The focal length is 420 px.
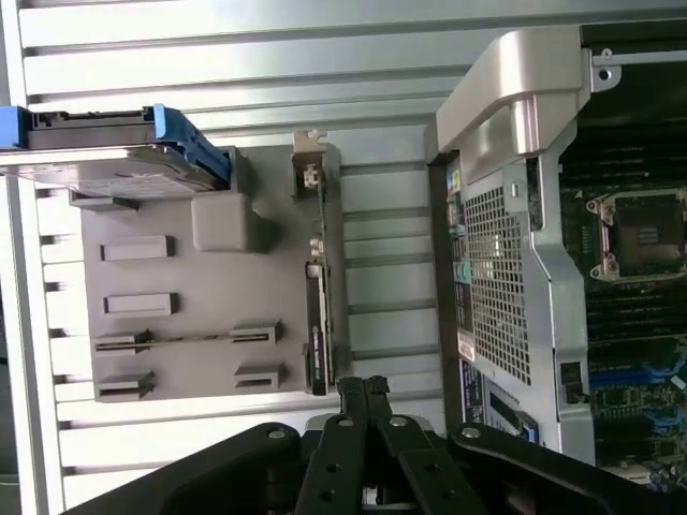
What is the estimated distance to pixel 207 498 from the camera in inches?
3.36

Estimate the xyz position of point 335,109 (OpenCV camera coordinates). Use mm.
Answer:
(-6, -130, 359)

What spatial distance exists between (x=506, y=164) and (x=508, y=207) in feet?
0.081

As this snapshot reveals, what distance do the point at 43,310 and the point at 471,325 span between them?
1.170 ft

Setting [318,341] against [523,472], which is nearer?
[523,472]

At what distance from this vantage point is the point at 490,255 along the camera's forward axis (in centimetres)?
26.5

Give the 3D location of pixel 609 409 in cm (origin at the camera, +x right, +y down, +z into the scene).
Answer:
(22.3, 12.3, 35.0)

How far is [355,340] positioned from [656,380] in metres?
0.253

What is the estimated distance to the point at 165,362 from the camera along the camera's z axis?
350mm

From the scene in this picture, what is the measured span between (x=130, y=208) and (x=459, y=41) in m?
0.308

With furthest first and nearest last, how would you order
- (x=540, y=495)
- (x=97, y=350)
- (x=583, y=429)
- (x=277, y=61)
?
(x=277, y=61) > (x=97, y=350) > (x=583, y=429) > (x=540, y=495)

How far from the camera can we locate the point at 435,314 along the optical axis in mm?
362

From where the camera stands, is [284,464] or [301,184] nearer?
[284,464]

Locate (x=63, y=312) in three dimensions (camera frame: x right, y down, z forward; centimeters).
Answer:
(-24.1, 4.3, 36.2)

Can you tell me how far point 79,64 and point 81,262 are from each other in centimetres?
17.0

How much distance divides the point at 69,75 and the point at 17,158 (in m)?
0.209

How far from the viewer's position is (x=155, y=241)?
0.340 metres

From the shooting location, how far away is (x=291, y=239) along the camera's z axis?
0.356m

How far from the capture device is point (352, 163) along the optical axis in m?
0.360

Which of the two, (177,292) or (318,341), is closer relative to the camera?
(318,341)

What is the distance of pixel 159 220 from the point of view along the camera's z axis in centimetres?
34.9

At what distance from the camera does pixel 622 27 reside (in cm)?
19.4

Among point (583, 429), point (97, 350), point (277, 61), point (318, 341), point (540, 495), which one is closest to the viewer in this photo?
point (540, 495)
